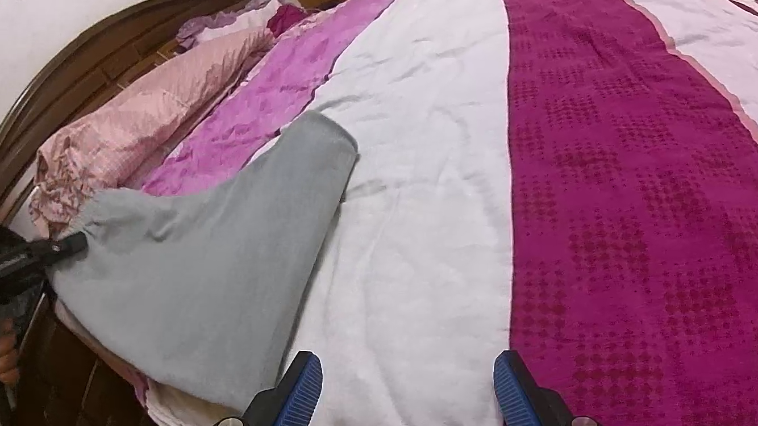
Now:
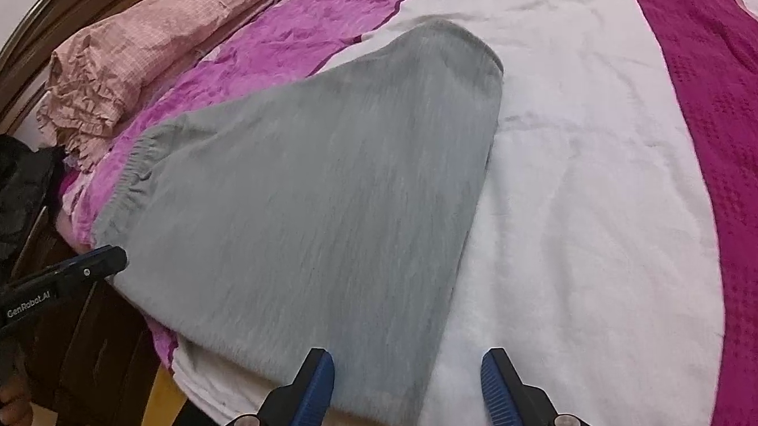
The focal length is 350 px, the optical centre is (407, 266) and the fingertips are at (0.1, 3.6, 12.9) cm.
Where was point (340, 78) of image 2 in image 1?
[246, 177]
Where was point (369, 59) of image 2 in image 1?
[264, 158]
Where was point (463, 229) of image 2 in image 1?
[301, 279]
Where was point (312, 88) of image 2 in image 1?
[229, 187]
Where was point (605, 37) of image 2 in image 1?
[456, 87]
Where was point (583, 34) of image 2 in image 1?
[439, 90]
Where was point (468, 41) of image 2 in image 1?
[328, 130]
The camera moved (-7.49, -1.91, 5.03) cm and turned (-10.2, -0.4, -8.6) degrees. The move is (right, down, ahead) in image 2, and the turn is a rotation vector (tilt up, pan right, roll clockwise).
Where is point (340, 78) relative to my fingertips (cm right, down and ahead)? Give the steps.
Match in image 1: (246, 177)
Lens distortion: too large to triangulate
Estimated depth ≈ 19.8 cm
Right of the camera ≈ -4.3 cm
Down from the camera ≈ -12.1 cm
From the fingertips = (right, down, depth) - fingertips = (-4.3, -12.1, 19.8) - (0.1, 3.6, 12.9) = (-4.4, -15.7, 6.9) cm
If I closed now, would that point be between the fingertips? no
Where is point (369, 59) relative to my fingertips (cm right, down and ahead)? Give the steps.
Match in image 1: (264, 158)
Lens distortion: too large to triangulate
Estimated depth ≈ 19.3 cm
Right of the camera ≈ -2.4 cm
Down from the camera ≈ -13.2 cm
From the fingertips = (right, down, depth) - fingertips = (-2.4, -13.2, 19.3) - (0.1, 3.6, 12.9) = (-2.5, -16.8, 6.4) cm
If I closed now, would that point be between the fingertips? no
